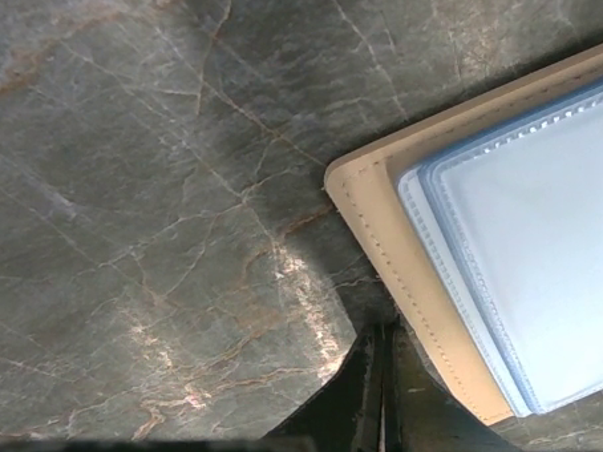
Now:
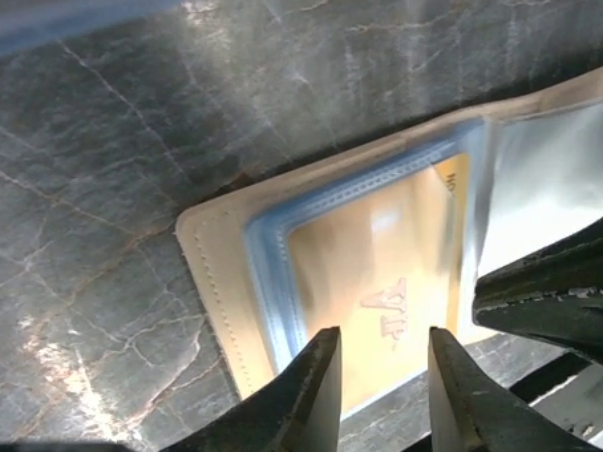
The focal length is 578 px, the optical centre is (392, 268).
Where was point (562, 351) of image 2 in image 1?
out of view
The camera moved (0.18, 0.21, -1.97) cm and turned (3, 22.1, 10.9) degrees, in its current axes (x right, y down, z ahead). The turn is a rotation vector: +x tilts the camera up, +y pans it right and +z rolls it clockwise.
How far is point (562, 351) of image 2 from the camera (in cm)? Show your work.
Same point in image 1: out of view, so can't triangulate
Depth ~ 30.0 cm
